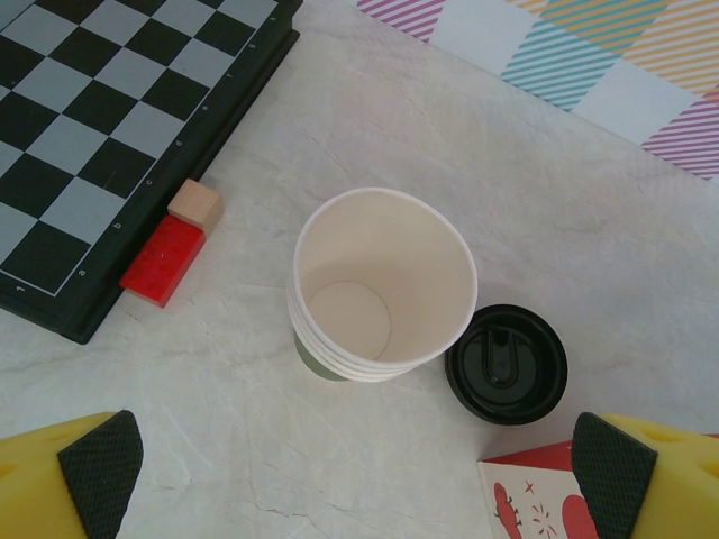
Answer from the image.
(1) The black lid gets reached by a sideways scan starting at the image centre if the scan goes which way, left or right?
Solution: Right
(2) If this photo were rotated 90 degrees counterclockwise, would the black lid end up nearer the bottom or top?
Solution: Top
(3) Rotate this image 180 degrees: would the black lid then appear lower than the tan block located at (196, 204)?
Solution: No
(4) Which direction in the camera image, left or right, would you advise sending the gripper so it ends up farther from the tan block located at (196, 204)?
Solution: Right
